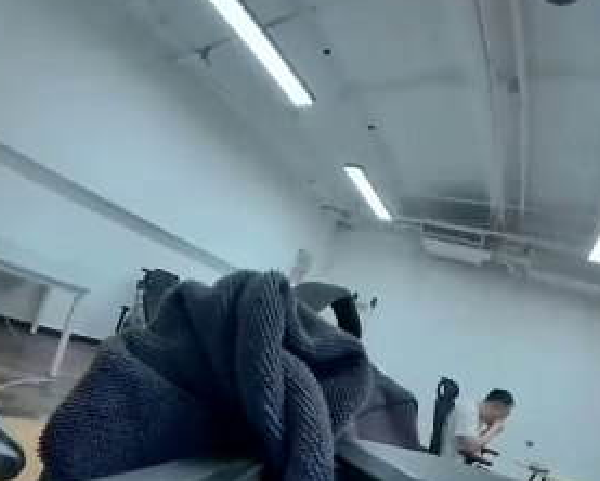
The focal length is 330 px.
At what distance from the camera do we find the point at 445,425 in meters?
1.964

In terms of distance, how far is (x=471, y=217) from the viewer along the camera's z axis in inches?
171.67

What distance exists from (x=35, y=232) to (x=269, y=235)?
2.953 meters

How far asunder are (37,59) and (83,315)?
2.501 m

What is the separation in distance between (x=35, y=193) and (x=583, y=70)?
4.733 m

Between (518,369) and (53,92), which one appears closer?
(53,92)

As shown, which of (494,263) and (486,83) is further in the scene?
(494,263)

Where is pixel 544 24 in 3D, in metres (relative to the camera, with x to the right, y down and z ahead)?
(1.737, -1.616, 1.843)

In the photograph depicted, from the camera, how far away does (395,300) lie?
495.4 cm

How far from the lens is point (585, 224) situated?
135.36 inches

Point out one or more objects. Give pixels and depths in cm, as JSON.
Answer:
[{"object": "cloth", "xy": [254, 401], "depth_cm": 8.4}]

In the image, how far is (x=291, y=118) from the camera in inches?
151.88

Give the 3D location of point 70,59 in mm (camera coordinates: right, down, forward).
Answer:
(-2103, -1713, 2530)

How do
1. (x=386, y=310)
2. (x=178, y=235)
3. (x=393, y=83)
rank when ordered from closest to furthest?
(x=393, y=83) → (x=178, y=235) → (x=386, y=310)

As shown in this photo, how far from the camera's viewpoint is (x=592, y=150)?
255.5 cm

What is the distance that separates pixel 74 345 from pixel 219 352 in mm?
3735

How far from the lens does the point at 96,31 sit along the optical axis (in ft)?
8.636

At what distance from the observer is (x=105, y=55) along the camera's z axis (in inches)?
108.43
